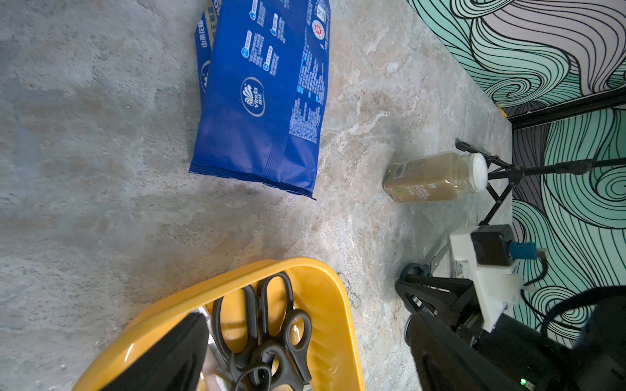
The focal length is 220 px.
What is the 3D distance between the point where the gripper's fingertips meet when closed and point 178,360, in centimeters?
4.9

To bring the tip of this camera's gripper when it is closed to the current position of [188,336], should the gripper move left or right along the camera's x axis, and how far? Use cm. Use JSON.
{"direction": "left", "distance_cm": 4.5}

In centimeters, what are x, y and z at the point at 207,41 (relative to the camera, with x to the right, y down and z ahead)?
(-7.8, -11.4, 16.8)

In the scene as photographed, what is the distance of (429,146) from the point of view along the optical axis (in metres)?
0.385

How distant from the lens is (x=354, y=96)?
28.3 centimetres

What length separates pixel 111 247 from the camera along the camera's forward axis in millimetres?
146

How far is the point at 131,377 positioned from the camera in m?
0.061

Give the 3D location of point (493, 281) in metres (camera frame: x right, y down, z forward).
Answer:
(0.185, 0.076, 0.219)

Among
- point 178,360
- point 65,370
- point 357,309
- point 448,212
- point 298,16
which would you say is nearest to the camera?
point 178,360

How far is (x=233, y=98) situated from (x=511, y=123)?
882 millimetres

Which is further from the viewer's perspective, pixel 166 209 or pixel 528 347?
pixel 528 347

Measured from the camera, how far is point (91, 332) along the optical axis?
0.139 metres

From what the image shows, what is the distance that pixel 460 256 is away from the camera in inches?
9.33

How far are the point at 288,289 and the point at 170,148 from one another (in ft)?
0.487

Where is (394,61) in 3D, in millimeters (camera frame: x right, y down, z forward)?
(133, -199, 338)

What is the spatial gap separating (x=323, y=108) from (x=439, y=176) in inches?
5.85

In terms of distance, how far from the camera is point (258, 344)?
0.180 meters

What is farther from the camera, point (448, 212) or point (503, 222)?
point (503, 222)

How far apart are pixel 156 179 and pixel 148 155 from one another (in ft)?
0.055

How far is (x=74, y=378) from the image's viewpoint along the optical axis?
0.438ft

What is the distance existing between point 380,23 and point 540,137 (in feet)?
2.182

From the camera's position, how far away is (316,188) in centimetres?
24.3

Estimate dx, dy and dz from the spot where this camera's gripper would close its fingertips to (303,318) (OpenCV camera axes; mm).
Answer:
(-5, 52, 106)

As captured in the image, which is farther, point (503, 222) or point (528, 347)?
point (503, 222)

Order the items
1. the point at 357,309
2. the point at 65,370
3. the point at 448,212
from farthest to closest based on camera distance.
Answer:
1. the point at 448,212
2. the point at 357,309
3. the point at 65,370

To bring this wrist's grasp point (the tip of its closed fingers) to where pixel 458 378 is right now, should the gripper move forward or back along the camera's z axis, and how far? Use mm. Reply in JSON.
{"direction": "back", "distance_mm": 28}

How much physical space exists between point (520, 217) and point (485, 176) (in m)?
0.615
